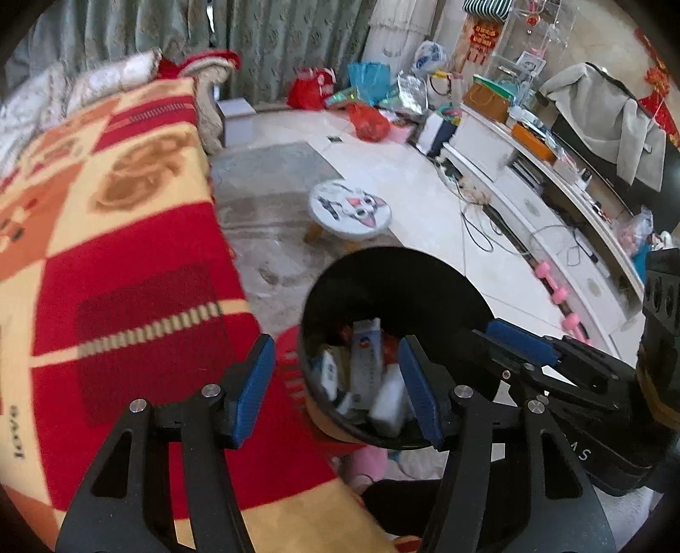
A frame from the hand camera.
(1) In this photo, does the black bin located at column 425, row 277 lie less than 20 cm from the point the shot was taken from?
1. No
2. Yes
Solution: 1.
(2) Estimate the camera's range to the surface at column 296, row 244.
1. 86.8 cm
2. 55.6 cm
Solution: 1.
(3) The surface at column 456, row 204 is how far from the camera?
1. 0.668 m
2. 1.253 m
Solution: 2.
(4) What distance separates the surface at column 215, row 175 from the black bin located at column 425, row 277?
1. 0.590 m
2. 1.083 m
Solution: 2.
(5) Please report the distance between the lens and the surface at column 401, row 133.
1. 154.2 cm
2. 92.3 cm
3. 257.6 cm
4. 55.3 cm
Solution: 1.
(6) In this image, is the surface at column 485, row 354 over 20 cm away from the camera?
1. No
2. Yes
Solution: 1.
